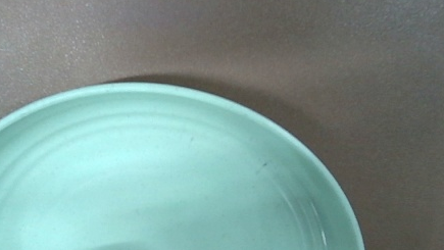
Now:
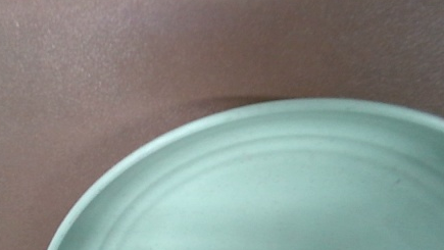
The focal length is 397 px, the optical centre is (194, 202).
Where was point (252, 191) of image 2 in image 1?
[84, 168]
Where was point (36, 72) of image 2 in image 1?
out of view
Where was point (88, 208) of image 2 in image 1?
out of view
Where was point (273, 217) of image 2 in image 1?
[108, 187]
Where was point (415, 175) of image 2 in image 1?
[202, 132]
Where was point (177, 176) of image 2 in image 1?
[18, 167]
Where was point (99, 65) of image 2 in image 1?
out of view
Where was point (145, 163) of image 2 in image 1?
out of view
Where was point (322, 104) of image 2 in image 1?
[94, 91]
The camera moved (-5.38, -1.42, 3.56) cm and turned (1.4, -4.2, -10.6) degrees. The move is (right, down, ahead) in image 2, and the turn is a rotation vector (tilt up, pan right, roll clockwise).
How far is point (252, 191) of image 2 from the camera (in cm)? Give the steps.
In image 1: (84, 168)
Lens distortion: small
Without the rotation = (84, 168) rotated by (-1.4, 4.2, 10.6) degrees = (122, 162)
Parallax in x = 122 − 252 = -130 px
Pixels from centre = 122 − 194 = -72 px
Depth = (focal length × move right − pixels from centre × move ahead) ÷ parallax = (397 × (-5.38) − (-72) × 3.56) ÷ (-130) = (-2135.86 − (-256.32)) ÷ (-130) = -1879.54 ÷ (-130) = 14.5 cm
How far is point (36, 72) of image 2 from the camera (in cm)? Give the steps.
In image 1: out of view, so can't triangulate
Estimated depth ≈ 14.1 cm
